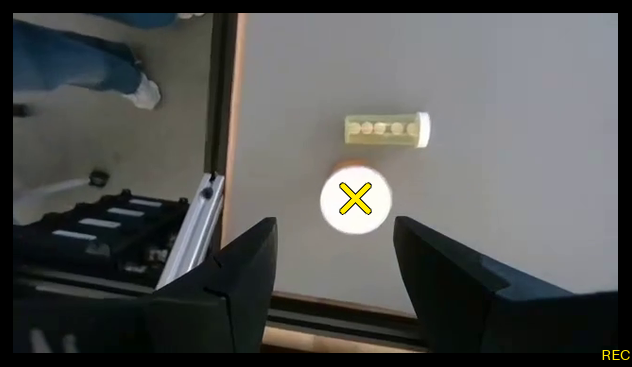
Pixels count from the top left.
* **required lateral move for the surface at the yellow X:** right
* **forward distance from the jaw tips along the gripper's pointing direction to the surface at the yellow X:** 0.08 metres
